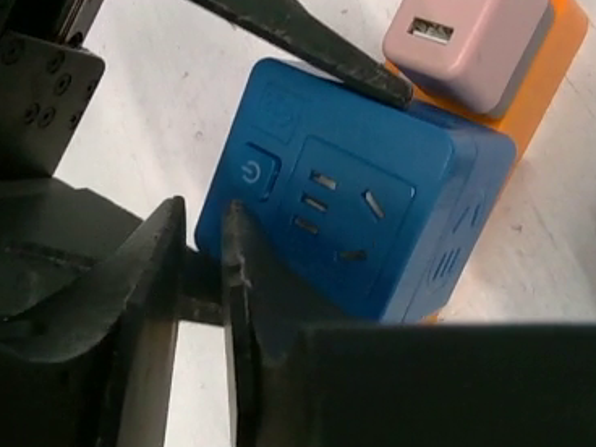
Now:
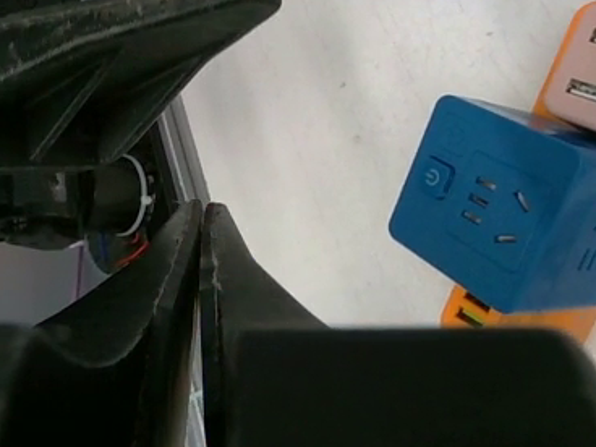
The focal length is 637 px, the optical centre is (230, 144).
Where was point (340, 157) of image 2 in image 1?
[180, 158]
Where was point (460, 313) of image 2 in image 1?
hidden
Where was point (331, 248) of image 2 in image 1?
hidden
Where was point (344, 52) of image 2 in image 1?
[189, 38]
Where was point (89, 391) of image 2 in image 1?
on the gripper
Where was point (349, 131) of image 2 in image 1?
[190, 128]
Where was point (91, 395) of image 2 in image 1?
on the gripper
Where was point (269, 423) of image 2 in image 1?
on the gripper
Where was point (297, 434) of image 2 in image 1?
on the gripper
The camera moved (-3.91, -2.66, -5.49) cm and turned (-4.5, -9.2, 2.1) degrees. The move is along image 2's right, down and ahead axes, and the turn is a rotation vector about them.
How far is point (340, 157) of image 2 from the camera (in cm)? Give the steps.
Match in image 1: (180, 158)
Lens distortion: small
Without the rotation = (180, 158) rotated by (4.5, 9.2, -2.1) degrees = (282, 108)
Shift in x = 282 - 340 = -58 px
Pixels from centre = 282 - 230 = 52 px
Depth = (focal length * move right - pixels from centre * move ahead) / shift = (637 * (-3.91) - 52 * (-5.49)) / (-58) = (-2490.67 - (-285.48)) / (-58) = -2205.19 / (-58) = 38.0 cm
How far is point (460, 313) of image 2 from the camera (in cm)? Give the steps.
Match in image 1: hidden, so can't triangulate
Depth by eye ≈ 27.9 cm
